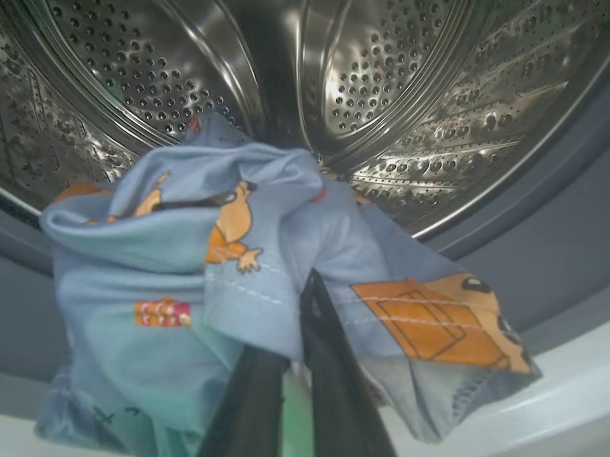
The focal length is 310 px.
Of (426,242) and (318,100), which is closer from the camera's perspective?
(426,242)

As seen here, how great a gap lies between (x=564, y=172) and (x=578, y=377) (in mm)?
111

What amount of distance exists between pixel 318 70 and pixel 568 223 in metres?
0.322

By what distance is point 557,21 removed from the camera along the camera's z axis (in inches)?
10.22

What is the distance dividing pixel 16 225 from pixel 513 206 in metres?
0.235

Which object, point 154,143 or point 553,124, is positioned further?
point 154,143

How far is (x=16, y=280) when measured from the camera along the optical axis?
0.365ft

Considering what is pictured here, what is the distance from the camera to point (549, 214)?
149 mm

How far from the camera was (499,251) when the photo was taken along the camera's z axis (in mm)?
159

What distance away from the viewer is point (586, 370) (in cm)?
16.2

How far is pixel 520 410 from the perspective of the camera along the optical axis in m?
0.176

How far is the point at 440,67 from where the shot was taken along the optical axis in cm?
39.0

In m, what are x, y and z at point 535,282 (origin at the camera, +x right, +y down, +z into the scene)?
(0.103, 0.024, 0.138)

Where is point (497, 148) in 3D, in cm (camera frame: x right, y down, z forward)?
(18.8, -7.8, 30.1)

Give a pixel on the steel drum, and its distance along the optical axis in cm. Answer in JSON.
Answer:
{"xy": [406, 96], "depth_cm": 41.2}

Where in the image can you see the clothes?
(165, 254)

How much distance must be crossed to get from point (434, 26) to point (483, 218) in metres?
0.311

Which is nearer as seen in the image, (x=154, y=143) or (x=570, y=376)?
(x=570, y=376)

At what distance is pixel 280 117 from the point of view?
1.368 ft

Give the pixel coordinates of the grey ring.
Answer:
[597,209]
